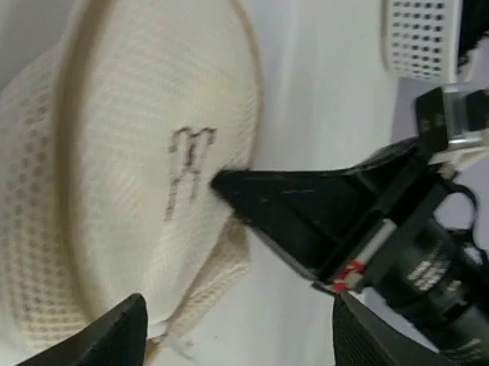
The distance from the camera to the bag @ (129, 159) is 17.4 centimeters.
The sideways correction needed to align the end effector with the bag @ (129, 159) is 3.6 centimeters left.
